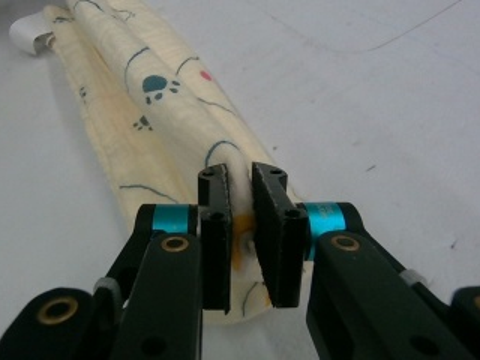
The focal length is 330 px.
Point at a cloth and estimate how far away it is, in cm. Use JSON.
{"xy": [167, 129], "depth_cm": 13.4}
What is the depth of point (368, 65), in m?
0.18
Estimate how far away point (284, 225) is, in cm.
7.3
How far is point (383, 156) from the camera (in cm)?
14.5
